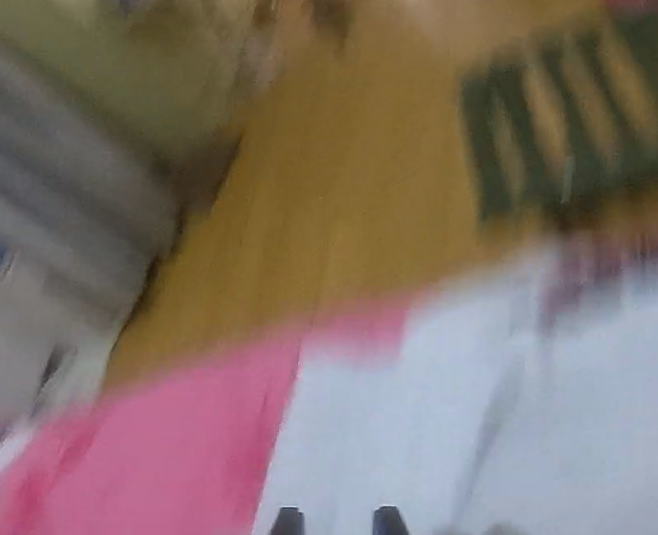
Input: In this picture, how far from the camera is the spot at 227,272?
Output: Maybe 1.28 m.
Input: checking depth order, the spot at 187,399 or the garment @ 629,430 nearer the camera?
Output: Should be the garment @ 629,430.
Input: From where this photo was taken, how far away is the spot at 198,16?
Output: About 1.76 m.
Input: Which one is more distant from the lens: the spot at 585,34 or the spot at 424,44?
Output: The spot at 424,44 is further away.
